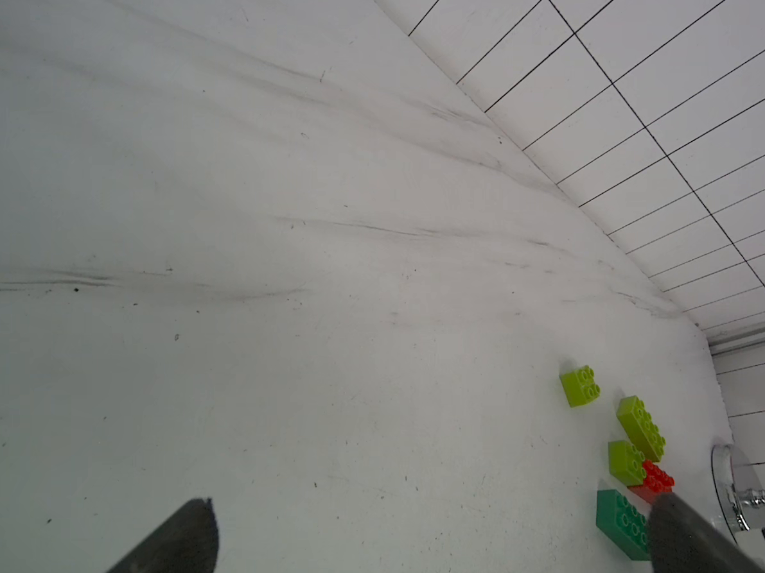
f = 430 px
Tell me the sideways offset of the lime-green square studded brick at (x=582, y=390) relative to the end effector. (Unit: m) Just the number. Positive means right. +0.16
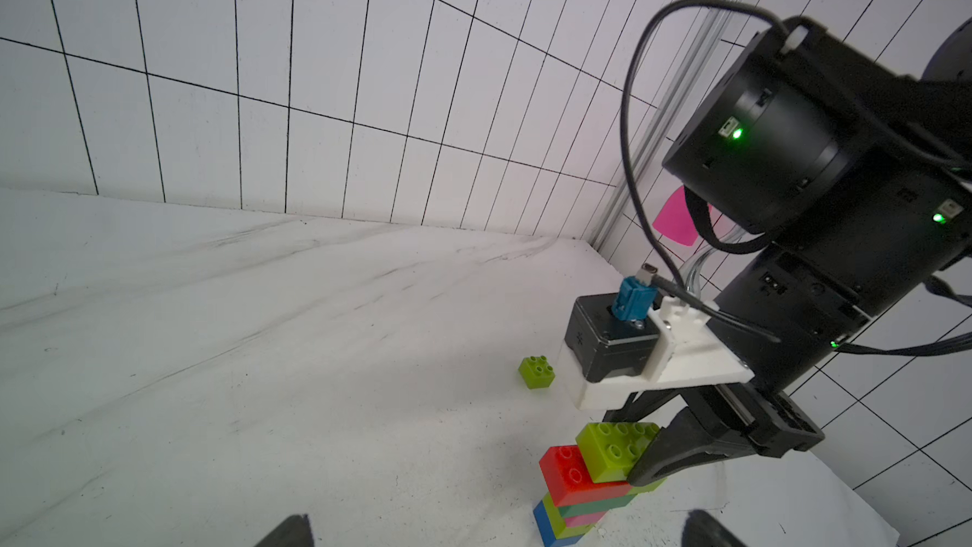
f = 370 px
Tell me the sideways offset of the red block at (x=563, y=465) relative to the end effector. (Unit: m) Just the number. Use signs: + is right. +0.05
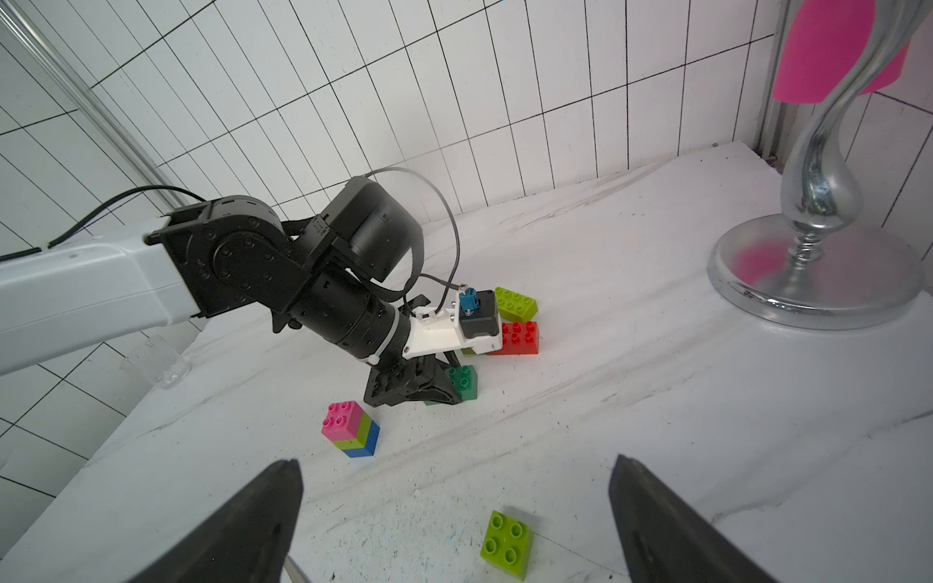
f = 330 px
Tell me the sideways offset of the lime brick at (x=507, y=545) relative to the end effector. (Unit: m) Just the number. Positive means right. +0.04
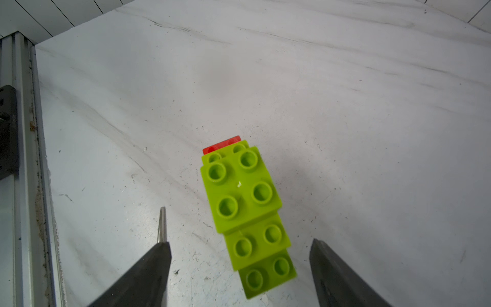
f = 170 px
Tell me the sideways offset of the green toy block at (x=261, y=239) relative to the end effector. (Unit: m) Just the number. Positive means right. +0.01
